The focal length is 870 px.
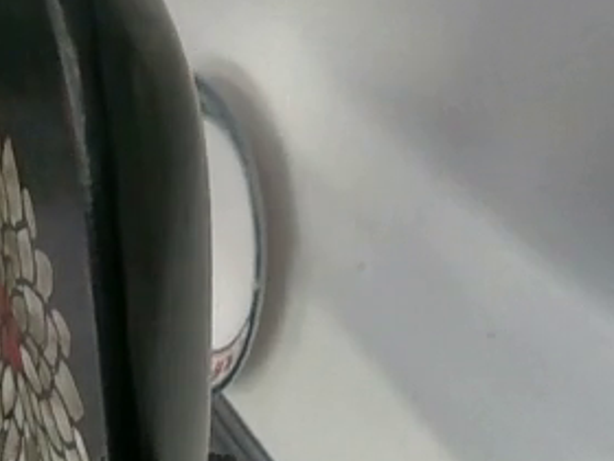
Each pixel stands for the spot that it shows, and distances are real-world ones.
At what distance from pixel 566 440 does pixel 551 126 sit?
11.1cm

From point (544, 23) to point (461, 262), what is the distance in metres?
0.09

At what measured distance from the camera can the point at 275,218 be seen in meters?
0.48

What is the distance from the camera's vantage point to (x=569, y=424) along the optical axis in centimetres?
32.0

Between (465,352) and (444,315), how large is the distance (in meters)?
0.02

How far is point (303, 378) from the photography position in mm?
465

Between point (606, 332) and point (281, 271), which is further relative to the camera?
point (281, 271)

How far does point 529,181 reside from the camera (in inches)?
12.99

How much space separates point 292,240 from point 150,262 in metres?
0.36

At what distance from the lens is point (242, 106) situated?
49.6cm

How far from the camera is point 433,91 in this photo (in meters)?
0.37

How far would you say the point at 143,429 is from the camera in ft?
0.32

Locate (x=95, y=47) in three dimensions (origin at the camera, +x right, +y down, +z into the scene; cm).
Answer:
(-2.3, -2.0, 9.4)

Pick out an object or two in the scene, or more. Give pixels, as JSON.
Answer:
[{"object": "black floral plate", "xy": [7, 321]}]

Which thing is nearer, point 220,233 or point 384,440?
point 384,440

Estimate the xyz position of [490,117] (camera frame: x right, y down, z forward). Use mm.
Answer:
(67, -41, 345)

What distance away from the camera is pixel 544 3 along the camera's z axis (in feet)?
1.05
